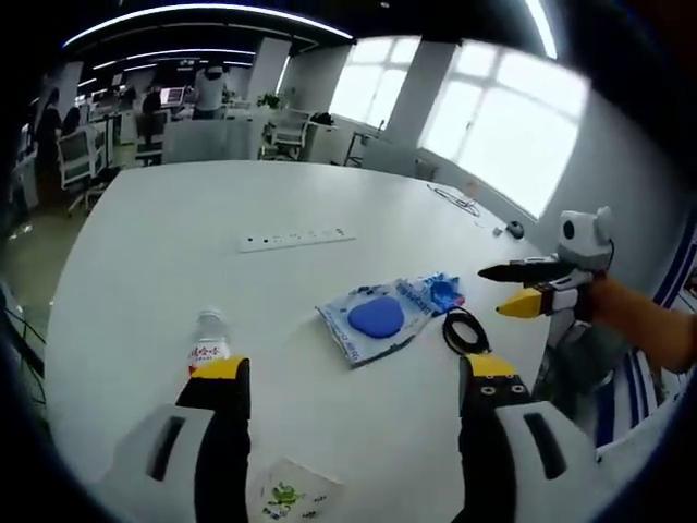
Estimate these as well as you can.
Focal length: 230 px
Going straight from pixel (x=529, y=359) to the white power strip @ (x=296, y=236) covers 64.6 cm.
In this image, the white power strip @ (x=296, y=236) is behind pixel (x=392, y=423) by roughly 26.4 cm.
Measured point to point, pixel (x=392, y=423) and the smaller blue packet @ (x=441, y=291) are 32.6 cm apart.
For pixel (x=536, y=155) versus the smaller blue packet @ (x=441, y=291), closer to the camera is the smaller blue packet @ (x=441, y=291).
The distance of pixel (x=274, y=253) from pixel (x=536, y=155) is about 247.2 cm.
When pixel (x=433, y=377) and pixel (x=193, y=316) are compared by distance to the camera, the closer is pixel (x=193, y=316).
Ranking pixel (x=227, y=151) and pixel (x=274, y=253) by depth, the farther comes out as pixel (x=227, y=151).
From the viewpoint of this photo, pixel (x=529, y=359) is 40.3 cm away.
